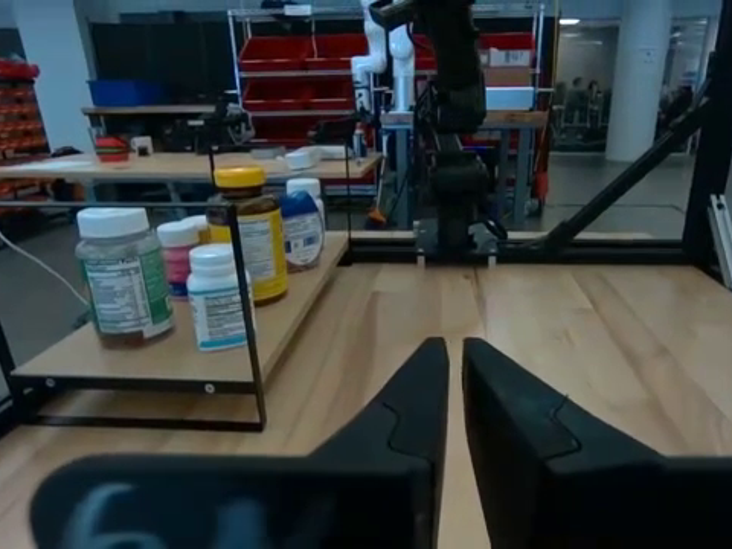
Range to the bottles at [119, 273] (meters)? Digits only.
0.417
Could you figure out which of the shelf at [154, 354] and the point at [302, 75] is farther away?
point at [302, 75]
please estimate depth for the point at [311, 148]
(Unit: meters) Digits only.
2.323
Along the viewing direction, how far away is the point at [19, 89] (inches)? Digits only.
167.6
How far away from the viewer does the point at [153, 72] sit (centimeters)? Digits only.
469.0
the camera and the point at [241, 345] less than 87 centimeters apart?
yes
